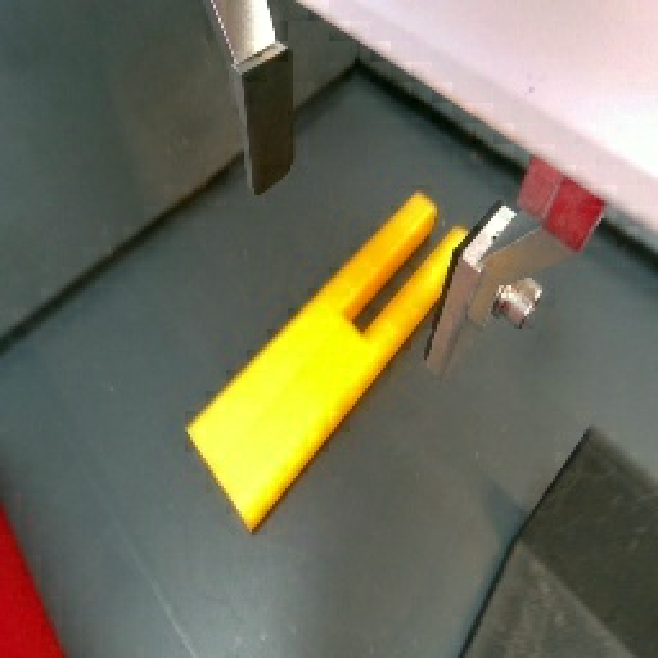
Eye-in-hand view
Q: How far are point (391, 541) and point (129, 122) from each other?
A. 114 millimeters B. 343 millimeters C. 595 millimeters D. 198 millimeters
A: D.
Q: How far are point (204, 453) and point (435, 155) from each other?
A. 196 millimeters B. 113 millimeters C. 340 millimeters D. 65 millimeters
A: A.
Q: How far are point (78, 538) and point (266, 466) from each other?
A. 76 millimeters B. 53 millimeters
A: A.
